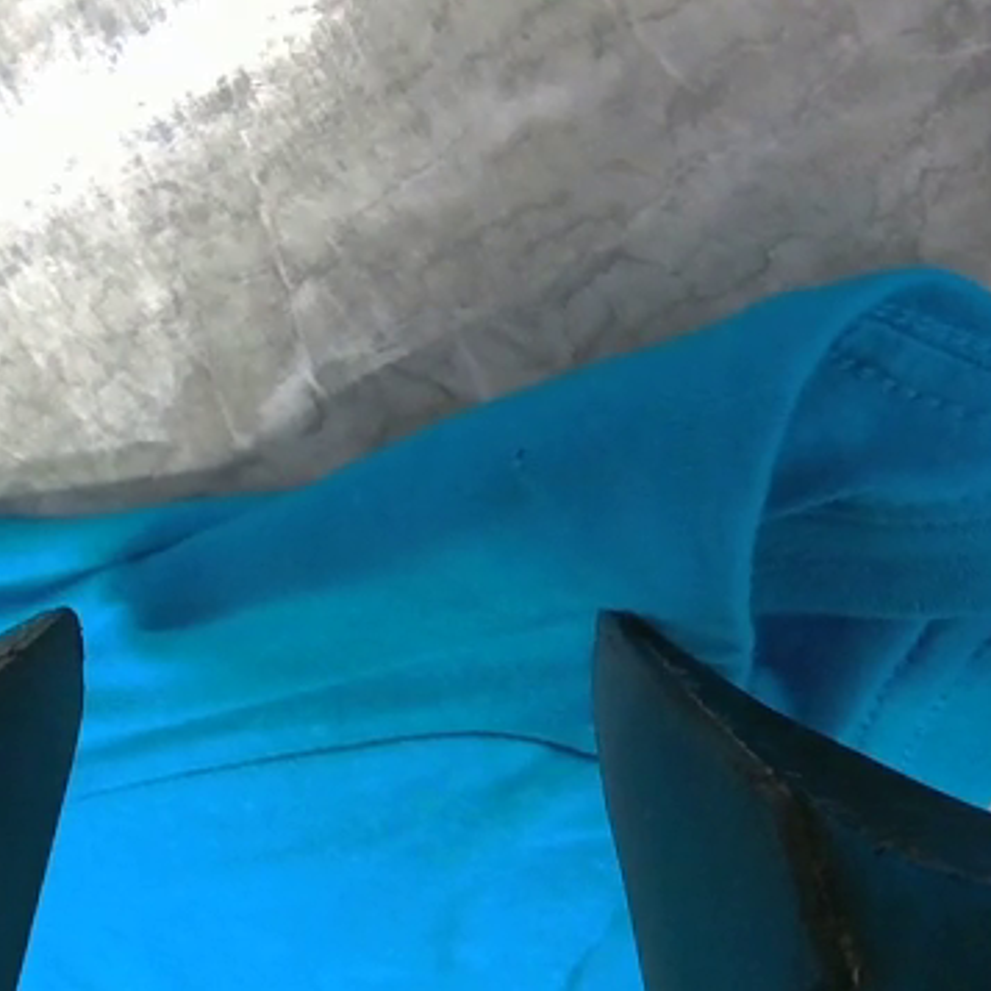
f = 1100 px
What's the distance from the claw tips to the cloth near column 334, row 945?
8.0 centimeters
